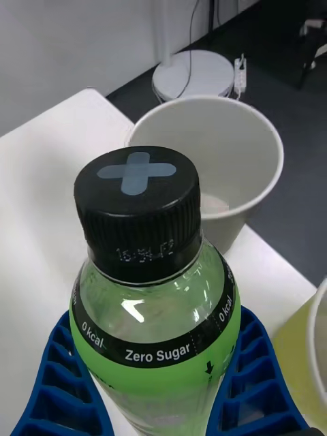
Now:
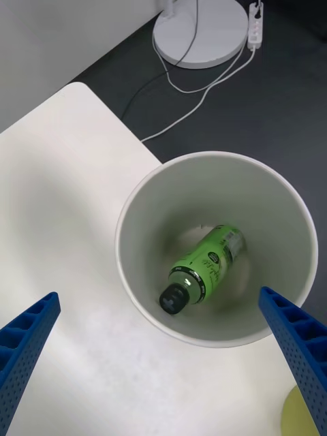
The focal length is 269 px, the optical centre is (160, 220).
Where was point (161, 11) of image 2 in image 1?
[160, 62]
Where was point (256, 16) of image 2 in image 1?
[240, 68]
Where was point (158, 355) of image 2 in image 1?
hidden
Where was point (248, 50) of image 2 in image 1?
[235, 93]
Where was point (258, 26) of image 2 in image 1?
[242, 75]
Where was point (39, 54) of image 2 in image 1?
[52, 89]
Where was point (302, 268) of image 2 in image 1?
[273, 169]
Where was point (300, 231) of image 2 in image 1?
[270, 147]
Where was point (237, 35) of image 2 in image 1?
[225, 81]
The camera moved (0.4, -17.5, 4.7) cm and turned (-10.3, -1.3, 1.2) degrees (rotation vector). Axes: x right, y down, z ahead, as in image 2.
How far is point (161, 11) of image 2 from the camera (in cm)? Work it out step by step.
Same point in image 1: (160, 62)
Lens distortion: too large to triangulate
Depth ≈ 172.7 cm
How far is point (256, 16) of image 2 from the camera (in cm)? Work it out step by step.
Same point in image 1: (240, 68)
Lens distortion: too large to triangulate
Depth ≈ 160.1 cm
